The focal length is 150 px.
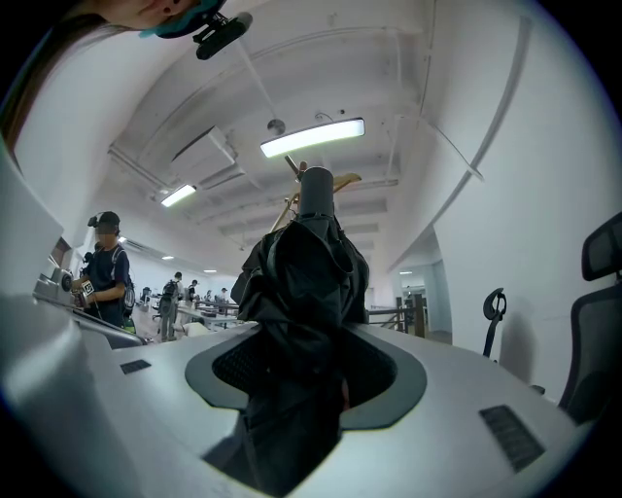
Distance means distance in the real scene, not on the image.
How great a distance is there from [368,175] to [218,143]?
2.459 m

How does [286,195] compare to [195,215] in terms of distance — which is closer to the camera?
[286,195]

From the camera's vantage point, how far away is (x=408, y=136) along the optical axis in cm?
163.6

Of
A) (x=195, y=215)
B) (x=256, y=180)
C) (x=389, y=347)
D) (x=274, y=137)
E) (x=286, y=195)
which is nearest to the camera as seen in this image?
(x=389, y=347)

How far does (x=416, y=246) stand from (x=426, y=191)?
3.610 feet

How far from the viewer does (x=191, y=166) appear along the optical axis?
1.488 m

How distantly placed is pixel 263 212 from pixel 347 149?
2384mm

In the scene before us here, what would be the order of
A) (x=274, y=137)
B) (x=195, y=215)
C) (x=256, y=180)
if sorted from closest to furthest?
(x=274, y=137)
(x=256, y=180)
(x=195, y=215)

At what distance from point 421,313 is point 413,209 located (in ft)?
5.805

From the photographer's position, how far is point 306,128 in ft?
4.222

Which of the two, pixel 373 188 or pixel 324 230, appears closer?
pixel 324 230

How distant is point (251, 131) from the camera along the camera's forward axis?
161.4 centimetres

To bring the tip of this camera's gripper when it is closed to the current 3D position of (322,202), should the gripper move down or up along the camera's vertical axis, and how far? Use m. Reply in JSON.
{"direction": "up", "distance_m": 0.088}

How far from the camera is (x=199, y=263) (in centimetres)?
347.3

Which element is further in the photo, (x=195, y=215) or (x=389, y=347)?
(x=195, y=215)

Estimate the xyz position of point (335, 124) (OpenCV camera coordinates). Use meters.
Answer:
(0.267, -1.248, 1.216)

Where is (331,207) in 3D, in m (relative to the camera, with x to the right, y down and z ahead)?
(0.018, -0.032, 0.113)

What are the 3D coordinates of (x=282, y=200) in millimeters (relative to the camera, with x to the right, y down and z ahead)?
(-581, -1019, 3036)

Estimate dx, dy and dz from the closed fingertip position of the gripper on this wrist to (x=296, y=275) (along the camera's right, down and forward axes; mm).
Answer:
(-1, -35, -11)

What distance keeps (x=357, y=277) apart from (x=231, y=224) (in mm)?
4479

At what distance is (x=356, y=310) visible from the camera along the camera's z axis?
0.101 m

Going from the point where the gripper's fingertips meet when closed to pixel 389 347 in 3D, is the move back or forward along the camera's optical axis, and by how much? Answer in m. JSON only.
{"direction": "back", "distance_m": 0.044}

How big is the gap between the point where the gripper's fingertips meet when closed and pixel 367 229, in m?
4.410

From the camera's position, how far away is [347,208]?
3.584 meters

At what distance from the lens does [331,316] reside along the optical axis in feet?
0.295

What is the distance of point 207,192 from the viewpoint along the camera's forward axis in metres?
2.668

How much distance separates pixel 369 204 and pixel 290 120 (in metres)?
2.720
